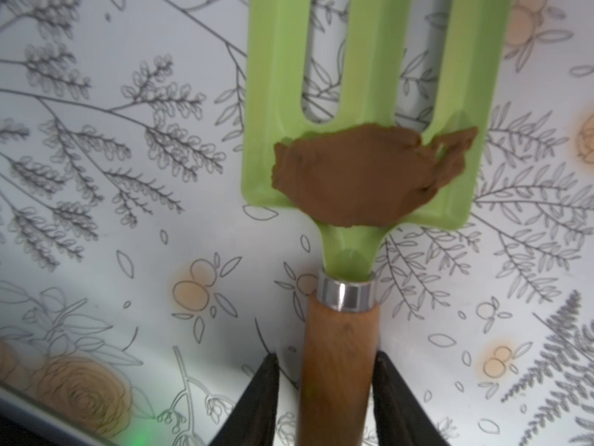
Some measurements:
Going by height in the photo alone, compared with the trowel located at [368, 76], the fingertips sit lower.
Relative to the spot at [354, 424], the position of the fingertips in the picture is higher.
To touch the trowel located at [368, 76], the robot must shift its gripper 1.2 centimetres to the right, 9.0 centimetres up and 1.6 centimetres forward.
